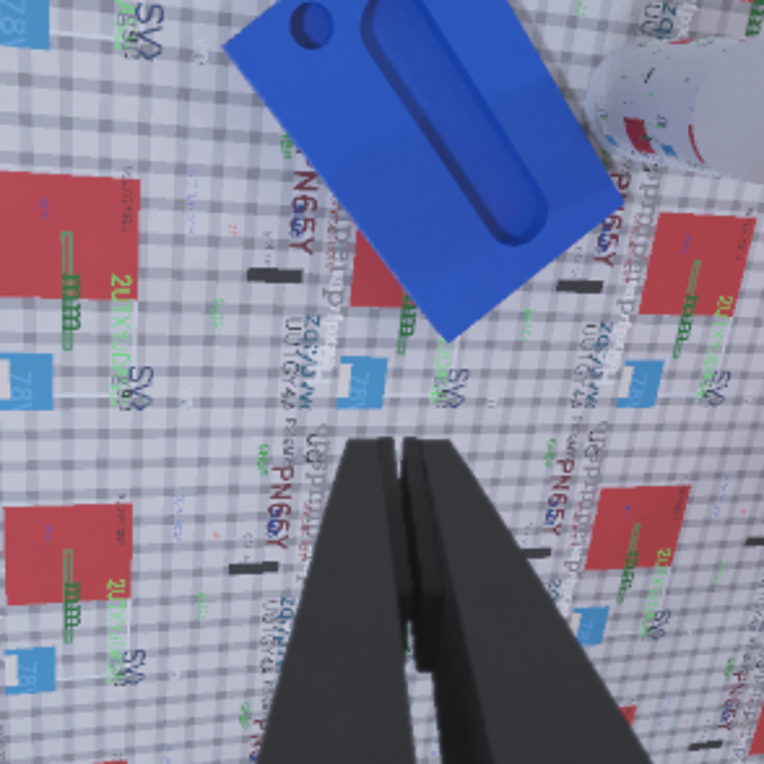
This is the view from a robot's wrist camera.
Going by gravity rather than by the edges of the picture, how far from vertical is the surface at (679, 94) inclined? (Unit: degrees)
0

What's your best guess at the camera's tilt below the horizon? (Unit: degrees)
62

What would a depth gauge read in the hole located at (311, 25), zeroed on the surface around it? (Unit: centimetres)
1.3

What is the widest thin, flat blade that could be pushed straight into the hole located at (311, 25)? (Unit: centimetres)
2.1

